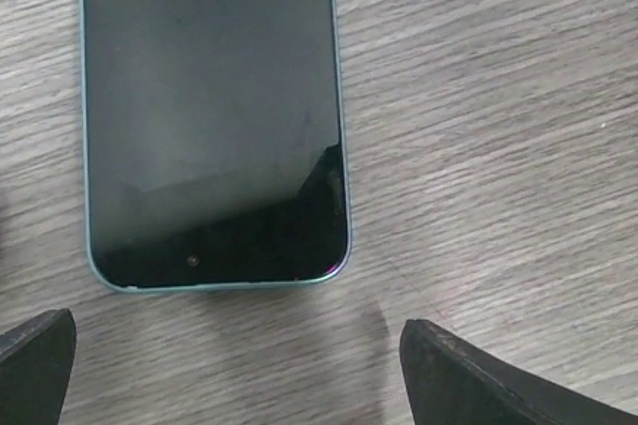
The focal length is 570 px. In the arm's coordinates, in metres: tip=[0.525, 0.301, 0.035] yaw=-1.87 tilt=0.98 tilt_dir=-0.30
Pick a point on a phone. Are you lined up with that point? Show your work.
Phone: pixel (215, 149)
Where the gripper would land if it went straight down: (234, 335)
Error right in the picture ≈ -0.006 m
Error up in the picture ≈ 0.050 m
Picture right, in the arm's axes = (cos(yaw), sin(yaw)) = (cos(-1.87), sin(-1.87)) = (-0.295, -0.956)
Picture up, in the arm's axes = (-sin(yaw), cos(yaw)) = (0.956, -0.295)
Move = error right × picture right + error up × picture up = -0.006 × (-0.295, -0.956) + 0.050 × (0.956, -0.295) = (0.050, -0.009) m
New position = tip + move = (0.525, 0.301) + (0.050, -0.009) = (0.575, 0.292) m
Length of the move = √(0.050² + (-0.009)²) = 0.051 m
Lined up (within 0.02 m)? 0.051 ≥ 0.02, so no
